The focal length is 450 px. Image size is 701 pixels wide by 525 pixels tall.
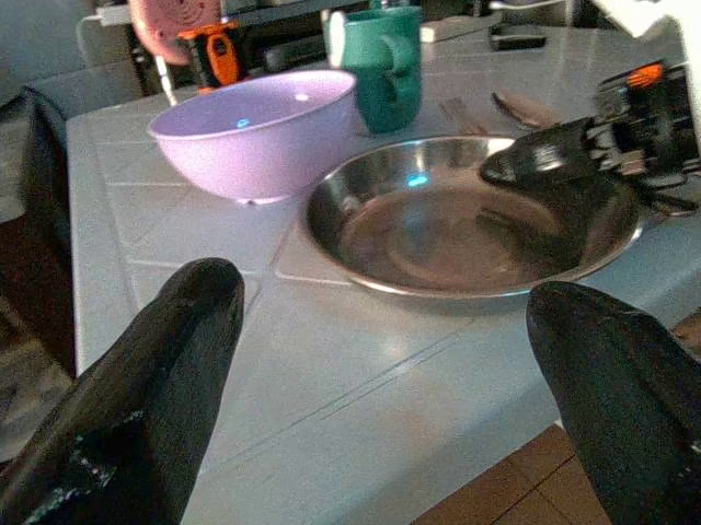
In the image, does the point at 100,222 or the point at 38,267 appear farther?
the point at 38,267

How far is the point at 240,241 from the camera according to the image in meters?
0.268

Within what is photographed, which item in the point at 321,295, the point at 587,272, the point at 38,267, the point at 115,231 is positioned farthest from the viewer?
the point at 38,267

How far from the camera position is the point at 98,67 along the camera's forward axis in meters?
0.922

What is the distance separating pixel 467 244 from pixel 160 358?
0.200m

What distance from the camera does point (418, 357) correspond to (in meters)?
0.173

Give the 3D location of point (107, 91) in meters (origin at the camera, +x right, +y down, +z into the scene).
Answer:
(-0.525, -0.365, 0.949)

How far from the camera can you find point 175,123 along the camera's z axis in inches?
12.69

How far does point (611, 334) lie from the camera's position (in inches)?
2.85

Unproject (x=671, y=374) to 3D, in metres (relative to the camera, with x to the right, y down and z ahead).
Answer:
(0.045, 0.016, 0.062)

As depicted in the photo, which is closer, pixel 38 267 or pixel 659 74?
pixel 659 74

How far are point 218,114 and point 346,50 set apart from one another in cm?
11.4

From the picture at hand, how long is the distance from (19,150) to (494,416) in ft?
2.045

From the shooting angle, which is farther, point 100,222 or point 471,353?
point 100,222

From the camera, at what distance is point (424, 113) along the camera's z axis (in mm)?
408

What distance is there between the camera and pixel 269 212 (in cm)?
29.1

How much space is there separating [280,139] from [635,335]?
0.734 ft

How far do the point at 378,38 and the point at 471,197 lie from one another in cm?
15.0

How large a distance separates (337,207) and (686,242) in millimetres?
175

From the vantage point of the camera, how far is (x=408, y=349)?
178 millimetres

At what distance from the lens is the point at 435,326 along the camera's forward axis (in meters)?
0.186

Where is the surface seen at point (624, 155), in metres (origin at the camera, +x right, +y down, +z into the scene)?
(0.127, -0.050, 0.208)

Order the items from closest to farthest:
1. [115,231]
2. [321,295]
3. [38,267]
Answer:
[321,295] < [115,231] < [38,267]
